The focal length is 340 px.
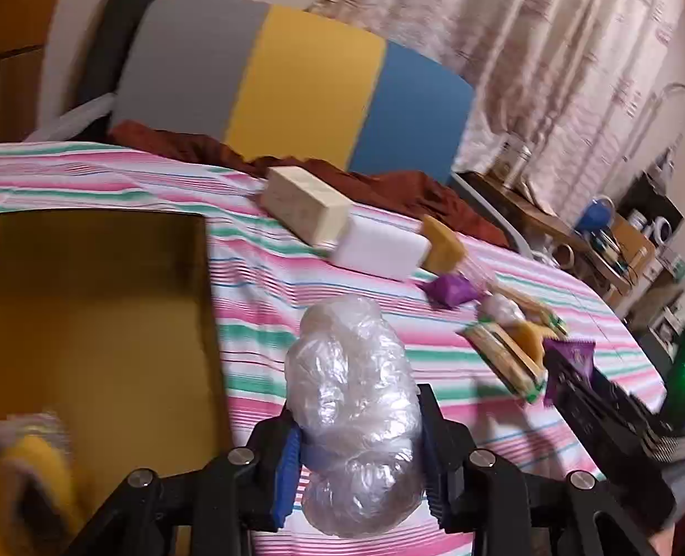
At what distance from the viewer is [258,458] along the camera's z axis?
73 millimetres

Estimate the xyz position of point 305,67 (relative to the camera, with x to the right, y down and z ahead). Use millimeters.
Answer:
(-113, -610, 848)

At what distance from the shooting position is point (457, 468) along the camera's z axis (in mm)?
66

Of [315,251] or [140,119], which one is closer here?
[315,251]

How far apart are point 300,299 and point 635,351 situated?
79.5 centimetres

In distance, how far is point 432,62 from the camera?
0.955 meters

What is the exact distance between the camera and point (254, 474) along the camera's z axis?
70mm

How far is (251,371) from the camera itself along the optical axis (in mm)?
220

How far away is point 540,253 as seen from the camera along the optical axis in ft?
3.847

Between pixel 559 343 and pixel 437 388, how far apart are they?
0.387 feet

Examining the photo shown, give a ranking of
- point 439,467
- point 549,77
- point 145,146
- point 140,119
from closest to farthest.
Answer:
point 439,467 < point 145,146 < point 140,119 < point 549,77

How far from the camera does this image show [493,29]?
936 millimetres

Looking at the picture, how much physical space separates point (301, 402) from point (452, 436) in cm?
4.2

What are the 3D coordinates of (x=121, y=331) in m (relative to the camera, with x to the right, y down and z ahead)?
(-0.160, 0.036, 0.207)

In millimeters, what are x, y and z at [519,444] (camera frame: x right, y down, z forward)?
(156, 146, 245)

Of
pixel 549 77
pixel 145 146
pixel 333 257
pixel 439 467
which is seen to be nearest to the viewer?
pixel 439 467

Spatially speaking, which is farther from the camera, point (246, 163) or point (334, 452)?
point (246, 163)

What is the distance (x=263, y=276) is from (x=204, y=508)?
256 millimetres

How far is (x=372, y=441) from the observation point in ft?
0.261

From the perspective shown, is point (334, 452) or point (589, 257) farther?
point (589, 257)

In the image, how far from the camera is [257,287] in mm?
282

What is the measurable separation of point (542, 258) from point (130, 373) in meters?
1.341

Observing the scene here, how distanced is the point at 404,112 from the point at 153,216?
0.950m
